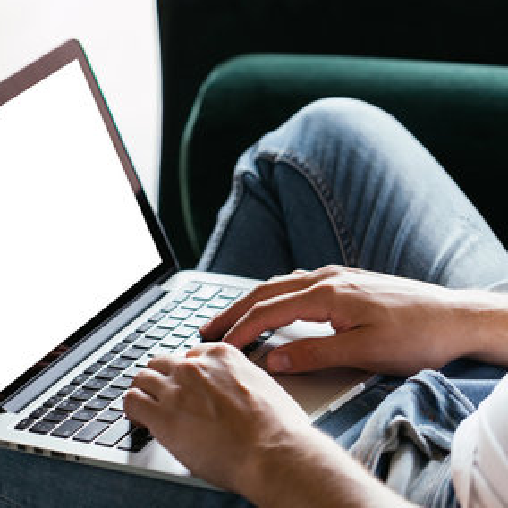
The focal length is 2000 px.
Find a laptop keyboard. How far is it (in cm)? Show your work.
Position in the image: (120, 367)
Edge pixels: (50, 435), (233, 287)
Apparent span = sqrt((233 - 50)^2 + (435 - 287)^2) = 235 px
Actual span ≈ 16.7 cm
Depth = focal length * actual span / apparent span = 2000 * 16.7 / 235 = 142.1 cm
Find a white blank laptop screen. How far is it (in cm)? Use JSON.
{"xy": [18, 229], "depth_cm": 144.7}
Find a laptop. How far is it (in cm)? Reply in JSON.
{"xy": [52, 269], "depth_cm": 146.3}
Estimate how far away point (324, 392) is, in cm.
138.2
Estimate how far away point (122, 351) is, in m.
1.461
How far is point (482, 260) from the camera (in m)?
1.500
